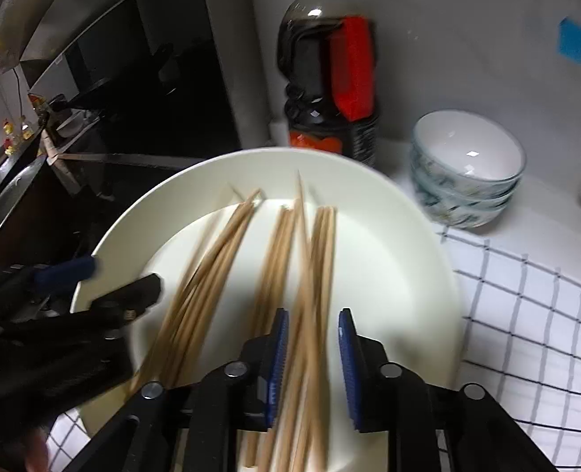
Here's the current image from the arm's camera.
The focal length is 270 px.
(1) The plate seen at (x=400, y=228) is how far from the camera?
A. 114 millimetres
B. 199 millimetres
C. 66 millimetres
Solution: B
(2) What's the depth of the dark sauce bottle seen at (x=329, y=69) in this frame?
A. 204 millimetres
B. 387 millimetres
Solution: A
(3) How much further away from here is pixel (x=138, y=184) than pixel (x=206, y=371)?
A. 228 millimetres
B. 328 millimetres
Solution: A
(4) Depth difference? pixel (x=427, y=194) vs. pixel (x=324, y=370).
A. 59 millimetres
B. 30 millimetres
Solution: A
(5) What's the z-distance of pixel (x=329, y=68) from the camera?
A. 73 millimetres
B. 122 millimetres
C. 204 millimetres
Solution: C
